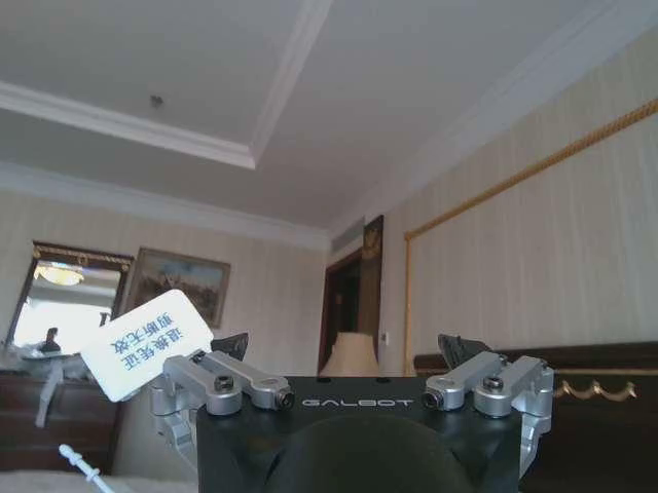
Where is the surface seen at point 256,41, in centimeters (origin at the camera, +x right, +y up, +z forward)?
(-35.0, 108.0, 207.7)

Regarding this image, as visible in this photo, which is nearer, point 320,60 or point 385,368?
point 320,60

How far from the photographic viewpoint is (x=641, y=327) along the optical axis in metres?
1.26

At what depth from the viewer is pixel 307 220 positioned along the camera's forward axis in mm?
4028

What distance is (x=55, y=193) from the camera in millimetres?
3446

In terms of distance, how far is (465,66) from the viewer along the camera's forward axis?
1.99 metres

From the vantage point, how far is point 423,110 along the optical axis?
233.2 cm

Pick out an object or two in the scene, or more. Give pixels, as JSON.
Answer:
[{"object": "small white label", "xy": [147, 344]}]

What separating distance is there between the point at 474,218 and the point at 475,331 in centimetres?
59.0

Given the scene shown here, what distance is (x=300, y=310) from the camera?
3.97m

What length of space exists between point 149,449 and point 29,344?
1.23 m

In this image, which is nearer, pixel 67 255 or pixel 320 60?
pixel 320 60

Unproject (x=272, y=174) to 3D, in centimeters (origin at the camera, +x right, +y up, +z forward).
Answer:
(-40.3, 59.5, 318.3)

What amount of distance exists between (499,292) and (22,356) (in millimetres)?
3060

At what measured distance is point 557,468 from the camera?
137.1 cm

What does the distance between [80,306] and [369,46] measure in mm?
2943

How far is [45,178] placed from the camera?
3449 mm

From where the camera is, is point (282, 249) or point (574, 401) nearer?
point (574, 401)
